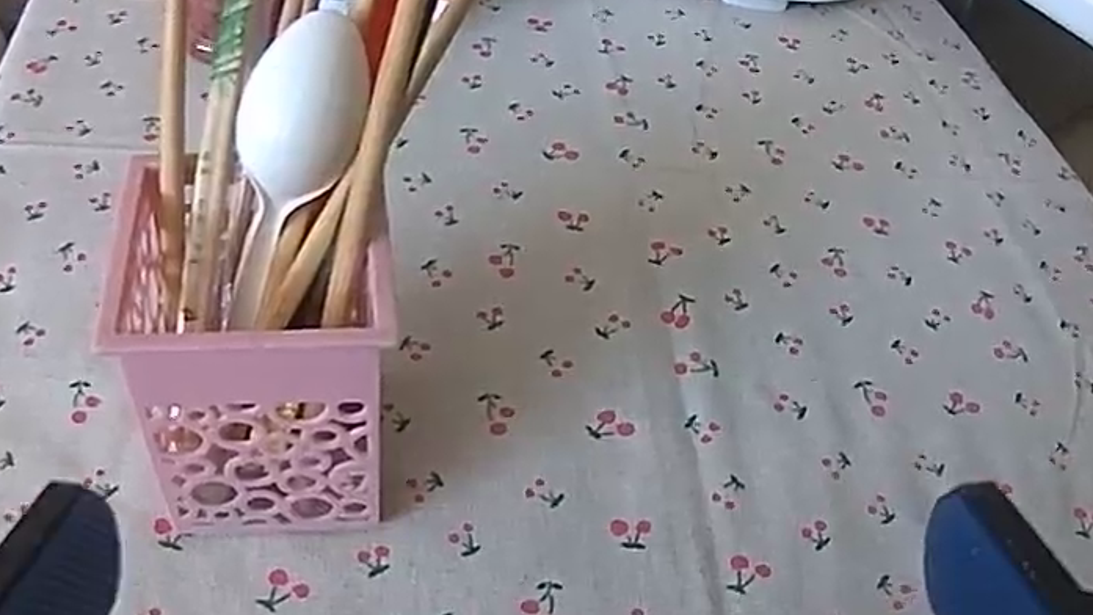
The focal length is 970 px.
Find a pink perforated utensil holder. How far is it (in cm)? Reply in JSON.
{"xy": [259, 427], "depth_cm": 25.4}
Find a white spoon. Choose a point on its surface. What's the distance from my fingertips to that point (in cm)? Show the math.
Where the fingertips would meet: at (516, 472), depth ≈ 13.1 cm
White spoon: at (303, 101), depth ≈ 25.3 cm
Ahead = object depth - fingertip depth = 25.3 - 13.1 = 12.2 cm
Right of the fingertips ≈ -5.7 cm
Down from the fingertips ≈ -6.7 cm
Total distance = √(ahead² + right² + down²) = √(12.2² + (-5.7)² + (-6.7)²) = 15.0 cm
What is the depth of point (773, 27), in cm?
56.0
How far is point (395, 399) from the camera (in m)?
0.340
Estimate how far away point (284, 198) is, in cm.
26.4
